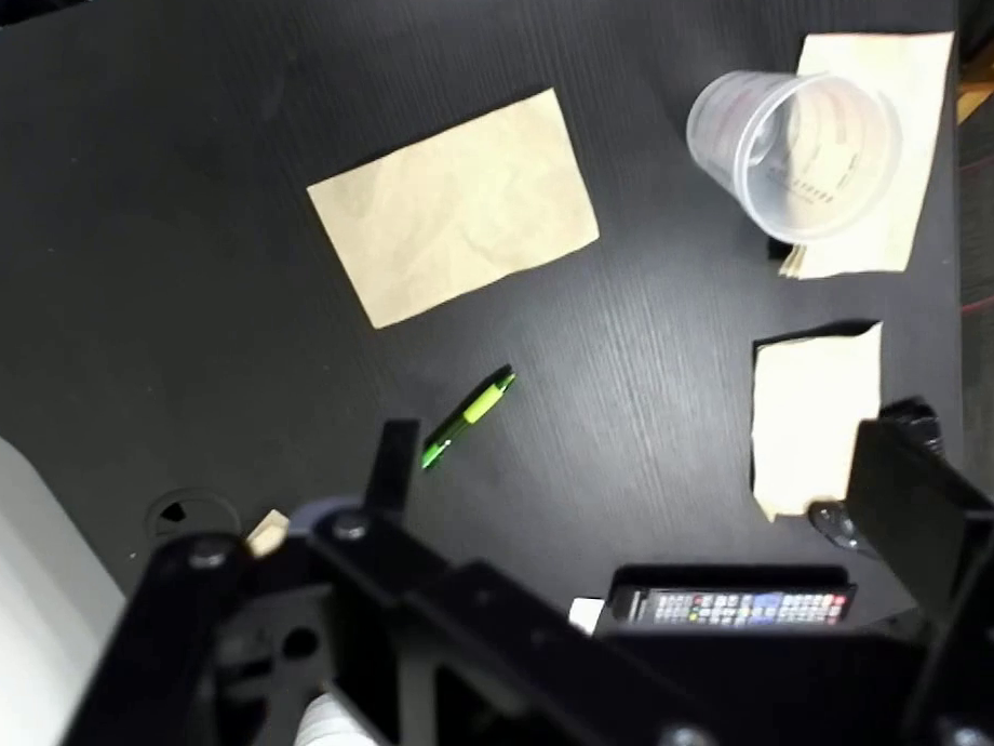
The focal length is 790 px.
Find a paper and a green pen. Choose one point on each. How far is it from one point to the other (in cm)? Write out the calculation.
Paper: at (466, 209), depth: about 51.8 cm
Green pen: at (491, 396), depth: about 57.1 cm
Difference in the image plane: about 12.6 cm
Depth difference = 57.1 - 51.8 = 5.3 cm
Straight-line distance = sqrt(difference in the image plane^2 + depth difference^2) = sqrt(12.6^2 + 5.3^2) = 13.7 cm
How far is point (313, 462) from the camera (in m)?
0.587
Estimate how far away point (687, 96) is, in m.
0.508
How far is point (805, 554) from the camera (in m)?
0.709
